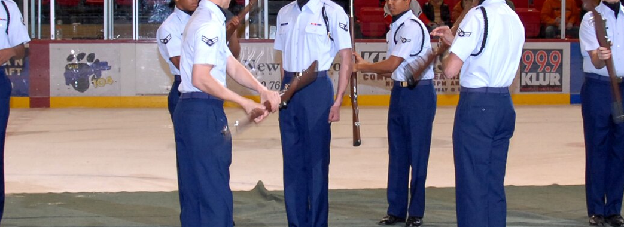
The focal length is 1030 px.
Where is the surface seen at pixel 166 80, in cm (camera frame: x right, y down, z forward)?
(-216, -48, 1522)

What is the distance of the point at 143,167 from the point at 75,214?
7.73 feet

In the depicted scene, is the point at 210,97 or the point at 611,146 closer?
the point at 210,97

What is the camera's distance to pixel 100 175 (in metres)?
9.14

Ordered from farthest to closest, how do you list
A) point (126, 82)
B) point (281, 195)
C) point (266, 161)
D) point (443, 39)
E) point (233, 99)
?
1. point (126, 82)
2. point (266, 161)
3. point (281, 195)
4. point (443, 39)
5. point (233, 99)

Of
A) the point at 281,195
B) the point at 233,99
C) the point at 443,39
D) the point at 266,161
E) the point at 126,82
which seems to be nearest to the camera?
the point at 233,99

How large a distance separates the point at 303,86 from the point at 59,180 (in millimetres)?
3725

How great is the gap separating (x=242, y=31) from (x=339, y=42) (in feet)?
30.1

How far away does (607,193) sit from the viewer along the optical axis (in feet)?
22.6

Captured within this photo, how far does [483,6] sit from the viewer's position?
534 centimetres

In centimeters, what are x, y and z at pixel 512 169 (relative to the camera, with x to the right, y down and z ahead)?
(186, 52, 950)

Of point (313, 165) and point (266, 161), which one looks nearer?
point (313, 165)

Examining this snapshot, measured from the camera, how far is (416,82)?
667cm

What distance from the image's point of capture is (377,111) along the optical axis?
48.8 feet

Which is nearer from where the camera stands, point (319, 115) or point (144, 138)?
point (319, 115)

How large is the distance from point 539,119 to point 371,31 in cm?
315

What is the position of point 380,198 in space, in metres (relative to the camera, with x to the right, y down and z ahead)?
(0.53, 0.65, 7.88)

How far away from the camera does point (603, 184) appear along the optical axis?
6867 mm

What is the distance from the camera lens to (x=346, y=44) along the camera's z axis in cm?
616

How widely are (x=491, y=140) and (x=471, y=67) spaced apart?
0.39 m

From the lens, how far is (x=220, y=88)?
4.93 meters

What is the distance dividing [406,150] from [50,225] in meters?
2.43

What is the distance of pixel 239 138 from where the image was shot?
11.5 metres
